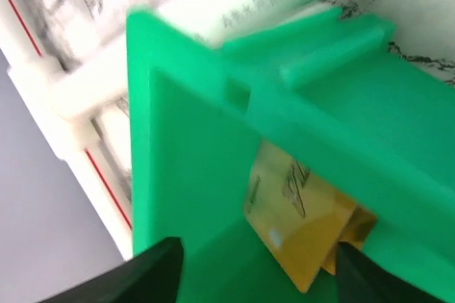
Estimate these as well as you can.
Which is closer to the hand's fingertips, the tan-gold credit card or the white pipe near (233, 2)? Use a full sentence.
Of the white pipe near (233, 2) and the tan-gold credit card, the fingertips are closer to the tan-gold credit card.

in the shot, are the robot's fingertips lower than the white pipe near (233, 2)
Yes.

